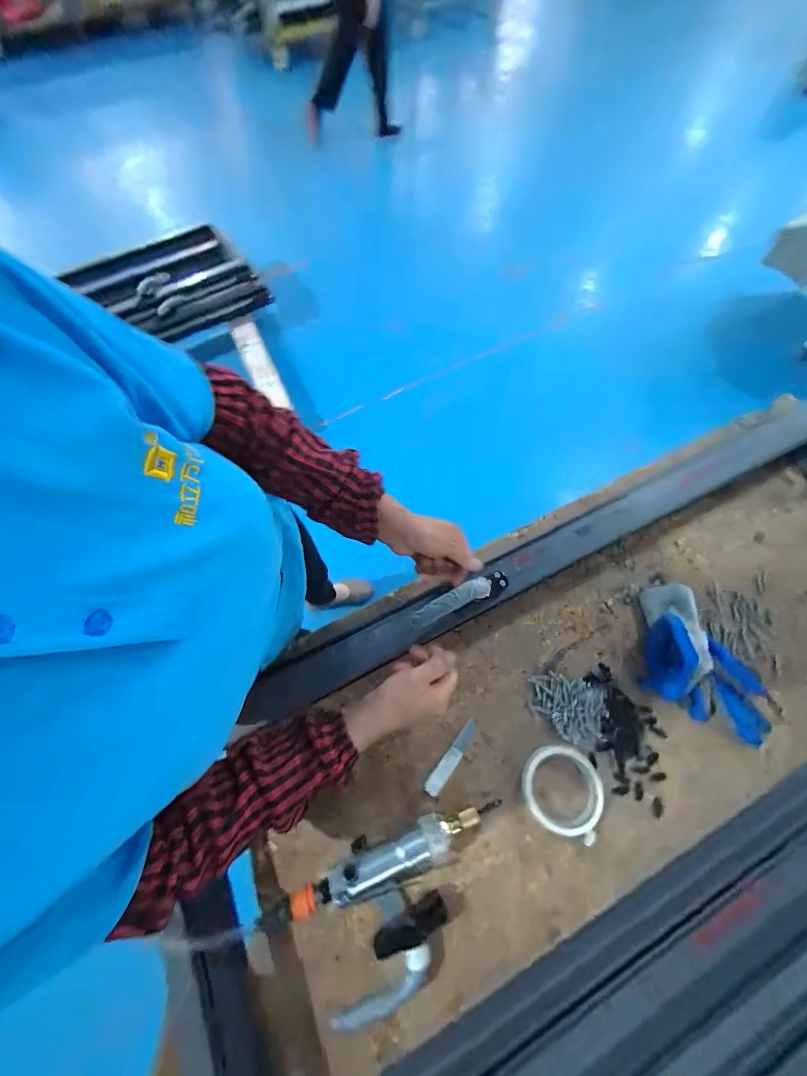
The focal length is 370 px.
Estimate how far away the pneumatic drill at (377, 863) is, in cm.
43.8
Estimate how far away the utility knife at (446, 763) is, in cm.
50.4
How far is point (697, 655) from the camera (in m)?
0.468
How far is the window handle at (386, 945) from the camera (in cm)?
40.4
